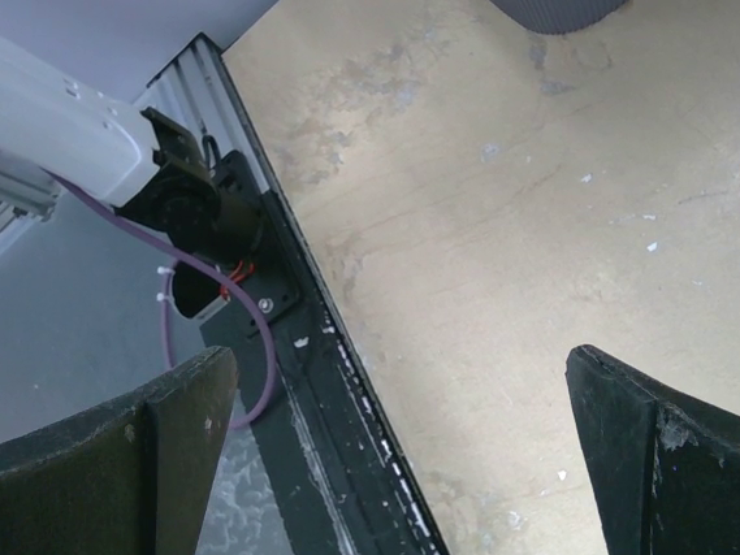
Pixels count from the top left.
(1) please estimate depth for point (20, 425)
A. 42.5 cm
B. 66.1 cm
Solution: B
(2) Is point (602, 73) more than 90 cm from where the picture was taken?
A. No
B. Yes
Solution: A
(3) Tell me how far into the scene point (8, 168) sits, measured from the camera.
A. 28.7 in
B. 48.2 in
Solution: A
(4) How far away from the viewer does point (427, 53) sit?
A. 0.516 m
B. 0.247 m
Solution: A
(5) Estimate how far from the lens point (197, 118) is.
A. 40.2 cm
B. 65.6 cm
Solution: B
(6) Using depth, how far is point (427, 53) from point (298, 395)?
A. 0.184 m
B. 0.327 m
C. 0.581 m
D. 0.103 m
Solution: B
